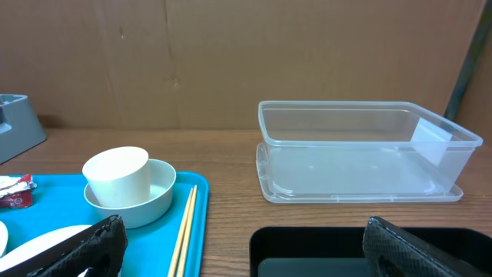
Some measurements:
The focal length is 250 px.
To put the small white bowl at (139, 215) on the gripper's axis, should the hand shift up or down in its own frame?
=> down
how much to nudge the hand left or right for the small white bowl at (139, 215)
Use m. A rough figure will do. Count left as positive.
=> +0.14
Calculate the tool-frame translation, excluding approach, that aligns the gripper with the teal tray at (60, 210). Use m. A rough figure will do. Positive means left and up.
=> [+0.27, -0.18]
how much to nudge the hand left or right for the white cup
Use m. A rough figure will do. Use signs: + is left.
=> +0.16
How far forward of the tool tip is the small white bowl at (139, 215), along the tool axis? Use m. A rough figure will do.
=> 0.18
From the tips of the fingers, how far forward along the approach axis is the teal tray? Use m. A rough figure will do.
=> 0.21
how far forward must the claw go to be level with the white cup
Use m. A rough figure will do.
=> 0.19
